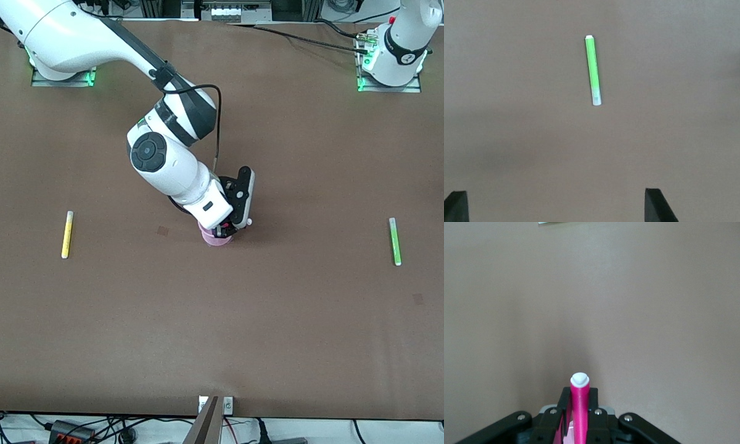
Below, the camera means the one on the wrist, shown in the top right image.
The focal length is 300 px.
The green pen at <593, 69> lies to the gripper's right.
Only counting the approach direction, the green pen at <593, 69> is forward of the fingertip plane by 409 millimetres.
